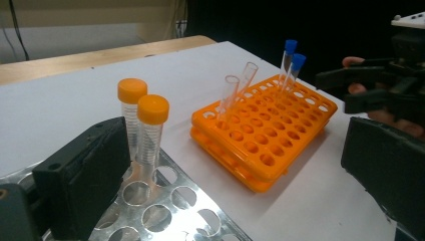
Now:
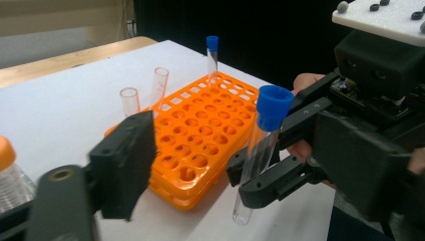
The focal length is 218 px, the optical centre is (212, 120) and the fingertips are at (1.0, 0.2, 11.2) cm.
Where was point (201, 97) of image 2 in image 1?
[270, 96]
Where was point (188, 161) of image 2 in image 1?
[268, 149]
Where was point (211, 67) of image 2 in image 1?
[282, 70]
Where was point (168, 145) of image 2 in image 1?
[248, 132]
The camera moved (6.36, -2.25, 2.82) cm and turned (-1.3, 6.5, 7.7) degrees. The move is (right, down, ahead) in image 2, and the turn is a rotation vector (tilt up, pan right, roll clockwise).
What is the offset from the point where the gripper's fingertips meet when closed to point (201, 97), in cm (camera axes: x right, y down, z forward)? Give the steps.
In image 1: (270, 96)
Lens distortion: small
With the camera's turn undone = (270, 96) rotated by (1.3, -6.5, -7.7) degrees = (240, 86)
Parallax in x = 240 - 201 = 39 px
Pixels from centre = 240 - 212 = 28 px
Depth = (focal length * move right - pixels from centre * move ahead) / parallax = (218 * 6.36 - 28 * 2.82) / 39 = (1386.48 - 78.96) / 39 = 1307.52 / 39 = 33.5 cm
Right of the camera = (x - centre x) * depth / focal length = (201 - 212) * 33.5 / 218 = -1.7 cm
Down from the camera = (y - centre y) * depth / focal length = (97 - 120) * 33.5 / 218 = -3.5 cm
From the fingertips = (right, down, depth) - fingertips = (-1.7, -3.5, 33.5) - (1.0, 0.2, 11.2) = (-2.7, -3.7, 22.3) cm
If I closed now, would that point be between the fingertips? no
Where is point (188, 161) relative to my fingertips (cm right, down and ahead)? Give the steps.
In image 1: (268, 149)
Lens distortion: small
With the camera's turn undone = (268, 149) rotated by (1.3, -6.5, -7.7) degrees = (245, 137)
Parallax in x = 245 - 188 = 57 px
Pixels from centre = 245 - 212 = 33 px
Depth = (focal length * move right - pixels from centre * move ahead) / parallax = (218 * 6.36 - 33 * 2.82) / 57 = (1386.48 - 93.06) / 57 = 1293.42 / 57 = 22.7 cm
Right of the camera = (x - centre x) * depth / focal length = (188 - 212) * 22.7 / 218 = -2.5 cm
Down from the camera = (y - centre y) * depth / focal length = (161 - 120) * 22.7 / 218 = 4.3 cm
From the fingertips = (right, down, depth) - fingertips = (-2.5, 4.3, 22.7) - (1.0, 0.2, 11.2) = (-3.5, 4.1, 11.5) cm
If I closed now, would that point be between the fingertips? no
